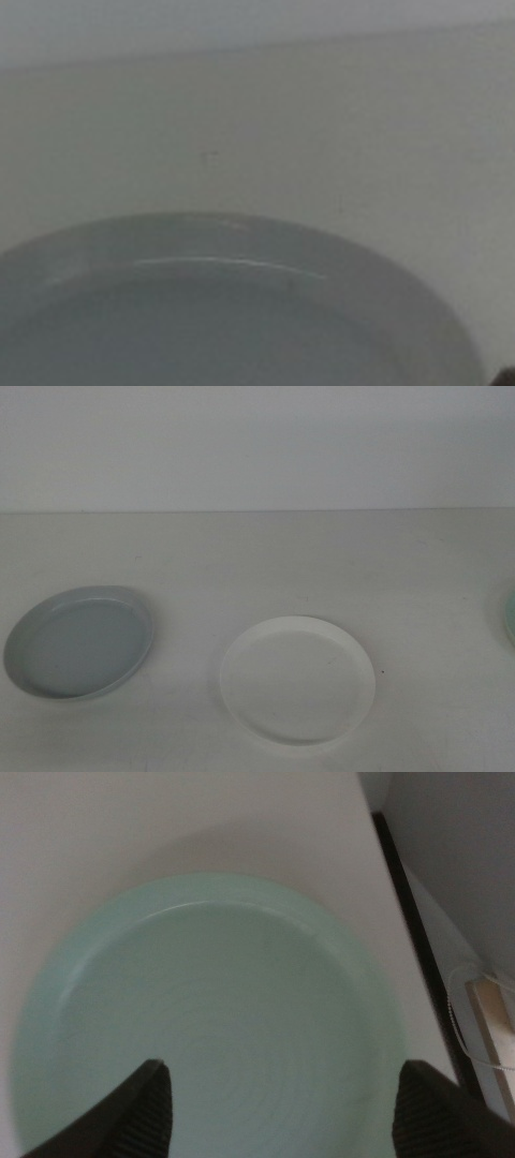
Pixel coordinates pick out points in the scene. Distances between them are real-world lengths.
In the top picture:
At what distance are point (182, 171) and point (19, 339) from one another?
0.457 ft

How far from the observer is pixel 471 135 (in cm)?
56.1

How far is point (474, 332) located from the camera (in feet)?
1.40

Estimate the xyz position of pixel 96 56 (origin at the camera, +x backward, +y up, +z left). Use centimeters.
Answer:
(-63.8, 7.4, 8.7)

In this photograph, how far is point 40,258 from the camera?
0.44 metres

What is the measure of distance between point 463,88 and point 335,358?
9.35 inches

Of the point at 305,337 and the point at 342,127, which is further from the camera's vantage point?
the point at 342,127

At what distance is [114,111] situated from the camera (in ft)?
1.93

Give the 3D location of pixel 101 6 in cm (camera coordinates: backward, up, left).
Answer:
(-62.5, 9.9, 8.2)

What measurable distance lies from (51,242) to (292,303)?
0.09 m

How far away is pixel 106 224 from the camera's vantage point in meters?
0.45

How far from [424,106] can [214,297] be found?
19.3 cm

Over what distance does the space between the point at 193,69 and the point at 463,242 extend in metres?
0.21

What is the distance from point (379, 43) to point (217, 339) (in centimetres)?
28.7

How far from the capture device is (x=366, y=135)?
56.3 centimetres

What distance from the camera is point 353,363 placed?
40.5 centimetres

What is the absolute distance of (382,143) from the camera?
1.819 feet

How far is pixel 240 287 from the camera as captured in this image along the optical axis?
44.4 centimetres

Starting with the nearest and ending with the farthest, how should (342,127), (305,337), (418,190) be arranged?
(305,337)
(418,190)
(342,127)

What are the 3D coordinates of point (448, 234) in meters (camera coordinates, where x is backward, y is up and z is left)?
(-0.483, -0.016, -0.074)

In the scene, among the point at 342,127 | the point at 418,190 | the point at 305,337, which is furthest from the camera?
the point at 342,127
